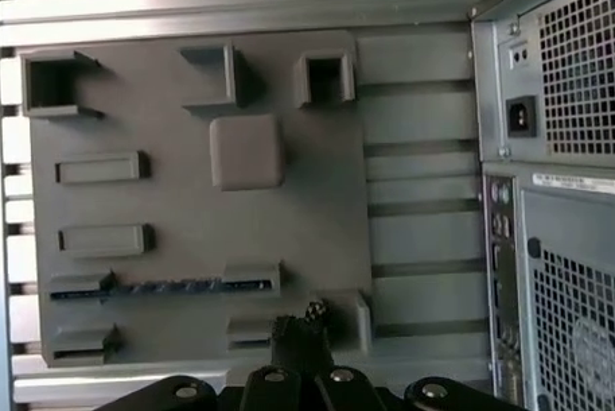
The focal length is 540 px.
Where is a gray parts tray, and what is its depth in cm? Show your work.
Position in the image: (202, 209)
Edges: (35, 209), (364, 188)
Apparent span = √((364 - 35)² + (209 - 188)²) = 330 px
Actual span ≈ 21.5 cm
Depth = focal length × actual span / apparent span = 540 × 21.5 / 330 = 35.2 cm
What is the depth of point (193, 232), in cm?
34.5
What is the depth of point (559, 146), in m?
0.275
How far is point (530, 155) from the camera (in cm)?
30.4
